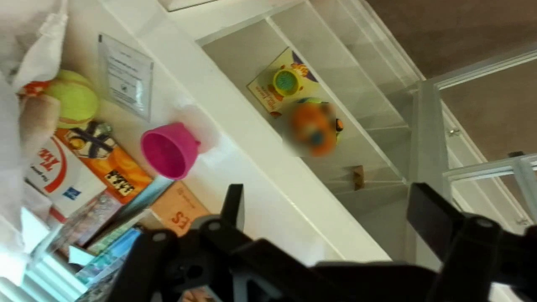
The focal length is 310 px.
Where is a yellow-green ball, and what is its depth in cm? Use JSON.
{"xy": [69, 88], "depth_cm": 31.3}
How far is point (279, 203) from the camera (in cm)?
33.6
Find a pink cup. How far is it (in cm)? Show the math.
Pixel: (170, 158)
Edges: (152, 166), (189, 132)
Size in pixels = √((189 - 152)² + (166 - 132)²) = 50 px
Real size ≈ 5.6 cm
Depth = focal length · real size / size in pixels = 310 · 5.6 / 50 = 34.7 cm
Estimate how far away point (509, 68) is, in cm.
100.2
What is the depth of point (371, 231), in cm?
65.3
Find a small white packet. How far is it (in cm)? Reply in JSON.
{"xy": [126, 65], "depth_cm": 31.4}
